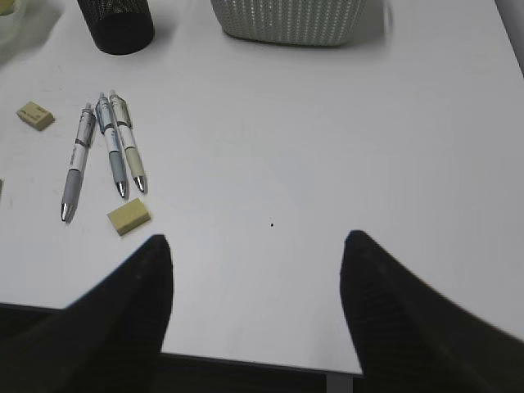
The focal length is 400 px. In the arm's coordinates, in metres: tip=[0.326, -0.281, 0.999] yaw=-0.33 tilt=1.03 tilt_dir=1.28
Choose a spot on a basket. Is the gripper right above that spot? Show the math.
Basket: at (293, 22)
Spot straight below the gripper: (274, 381)
Gap right in the image ~ 0.036 m
Gap up in the image ~ 0.356 m
Image right, in the arm's axes = (cos(yaw), sin(yaw)) = (cos(-0.33), sin(-0.33)) = (0.946, -0.324)
Image up, in the arm's axes = (-sin(yaw), cos(yaw)) = (0.324, 0.946)
Move = gap right * image right + gap up * image up = 0.036 * (0.946, -0.324) + 0.356 * (0.324, 0.946) = (0.149, 0.325) m
Goal = tip + move = (0.326, -0.281) + (0.149, 0.325) = (0.475, 0.044) m
Length of the move = sqrt(0.149**2 + 0.325**2) = 0.358 m
Lined up (within 0.02 m)? 0.358 >= 0.02, so no
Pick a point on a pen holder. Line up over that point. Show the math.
Pen holder: at (120, 26)
Spot straight below the gripper: (274, 381)
Gap right in the image ~ -0.157 m
Gap up in the image ~ 0.352 m
Image right, in the arm's axes = (cos(yaw), sin(yaw)) = (cos(-0.33), sin(-0.33)) = (0.946, -0.324)
Image up, in the arm's axes = (-sin(yaw), cos(yaw)) = (0.324, 0.946)
Move = gap right * image right + gap up * image up = -0.157 * (0.946, -0.324) + 0.352 * (0.324, 0.946) = (-0.034, 0.384) m
Goal = tip + move = (0.326, -0.281) + (-0.034, 0.384) = (0.292, 0.103) m
Length of the move = sqrt((-0.034)**2 + 0.384**2) = 0.386 m
Lined up to begin with (within 0.02 m)? 0.386 >= 0.02, so no
